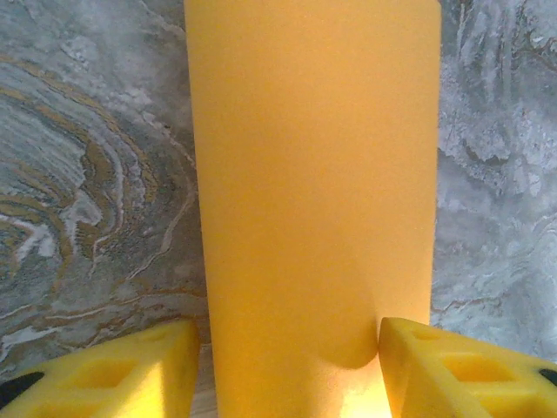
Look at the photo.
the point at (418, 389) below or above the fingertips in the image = Below
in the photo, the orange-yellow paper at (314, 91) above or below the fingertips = Above
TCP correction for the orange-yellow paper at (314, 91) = Right: 6 millimetres, then up: 62 millimetres
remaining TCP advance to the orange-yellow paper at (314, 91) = 16 millimetres
